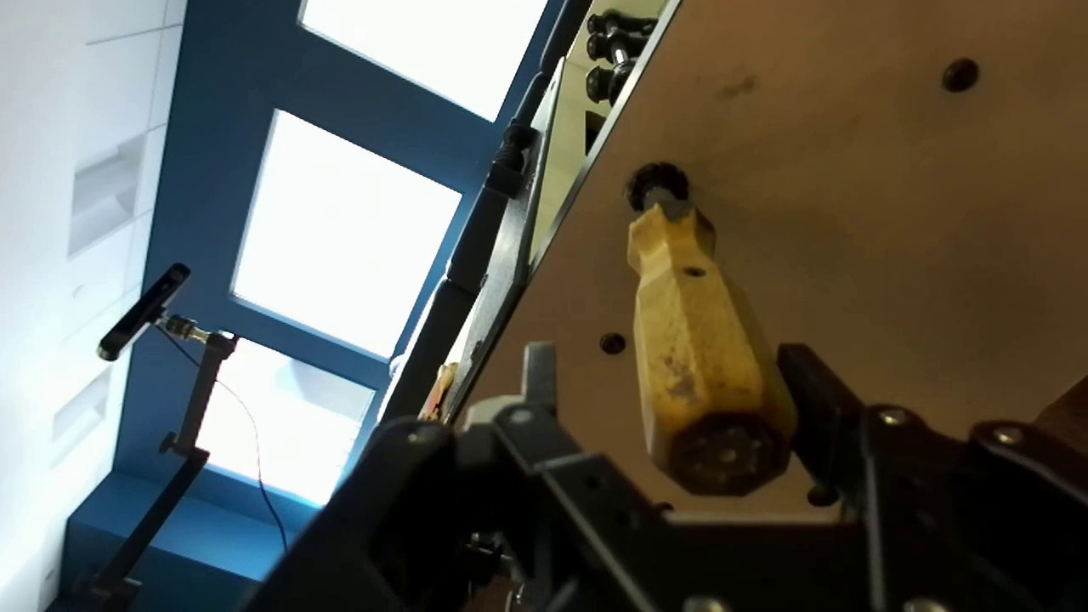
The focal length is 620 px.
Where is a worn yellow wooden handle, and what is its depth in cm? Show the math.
Location: (701, 356)
Edge pixels: (638, 375), (756, 324)
Size in the image = √((756 - 638)² + (375 - 324)²) = 129 px
Physical size ≈ 3.4 cm
Distance from the camera = focal length · physical size / size in the image = 620 · 3.4 / 129 = 16.3 cm
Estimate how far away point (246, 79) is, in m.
3.992
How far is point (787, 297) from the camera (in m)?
0.326
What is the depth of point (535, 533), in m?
0.106
